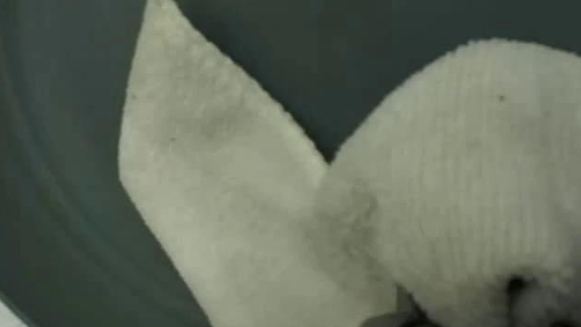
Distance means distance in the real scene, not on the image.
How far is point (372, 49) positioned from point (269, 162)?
4.6cm

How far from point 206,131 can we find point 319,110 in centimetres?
3.6

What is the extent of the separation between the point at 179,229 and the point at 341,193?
5.8 centimetres

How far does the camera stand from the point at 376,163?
0.500 feet

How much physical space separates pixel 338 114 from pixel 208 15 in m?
0.05

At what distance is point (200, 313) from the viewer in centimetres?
22.8

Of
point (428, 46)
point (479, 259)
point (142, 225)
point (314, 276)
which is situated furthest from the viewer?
point (142, 225)

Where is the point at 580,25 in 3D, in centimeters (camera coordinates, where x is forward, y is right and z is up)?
(19.8, 8.4, 4.0)

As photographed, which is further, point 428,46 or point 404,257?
point 428,46

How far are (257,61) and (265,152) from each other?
30 millimetres

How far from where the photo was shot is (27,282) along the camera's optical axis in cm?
20.9

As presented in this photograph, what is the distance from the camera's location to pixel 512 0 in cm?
19.8

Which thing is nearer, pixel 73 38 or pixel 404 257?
pixel 404 257

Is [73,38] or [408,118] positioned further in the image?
[73,38]

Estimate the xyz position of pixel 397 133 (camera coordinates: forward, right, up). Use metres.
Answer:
(0.153, 0.024, 0.007)

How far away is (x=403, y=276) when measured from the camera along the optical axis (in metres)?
0.14

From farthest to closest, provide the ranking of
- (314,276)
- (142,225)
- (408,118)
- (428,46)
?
(142,225)
(428,46)
(314,276)
(408,118)

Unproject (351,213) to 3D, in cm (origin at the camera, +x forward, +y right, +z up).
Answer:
(15.8, 1.4, -1.2)

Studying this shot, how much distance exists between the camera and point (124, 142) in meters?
0.20

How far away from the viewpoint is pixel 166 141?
0.20m

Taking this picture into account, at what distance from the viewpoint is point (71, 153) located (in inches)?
8.62

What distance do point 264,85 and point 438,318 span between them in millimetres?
103

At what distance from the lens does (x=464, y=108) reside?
5.97 inches
